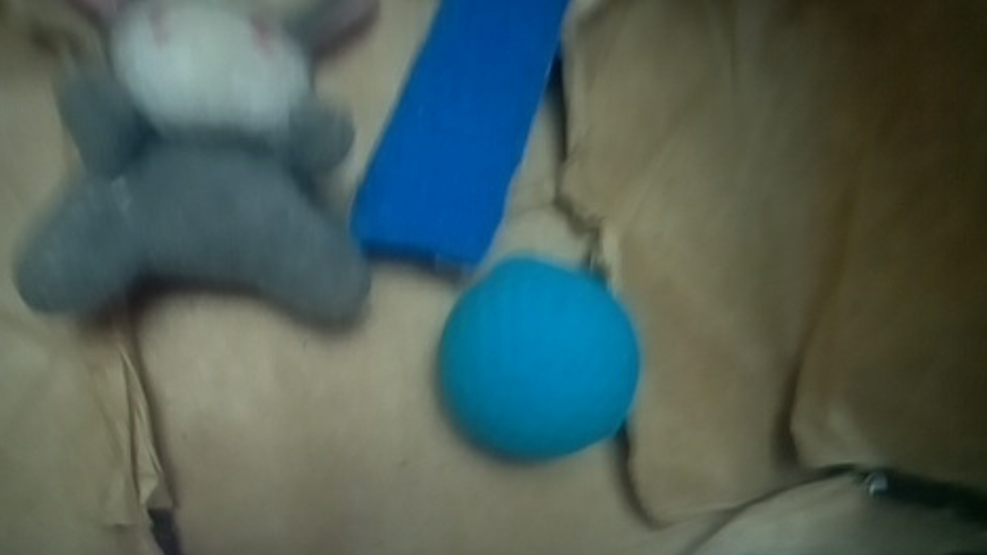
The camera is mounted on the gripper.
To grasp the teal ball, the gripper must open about 3.9 cm.
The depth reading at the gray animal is 11.5 cm.
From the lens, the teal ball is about 13.1 cm away.
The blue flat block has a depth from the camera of 13.6 cm.
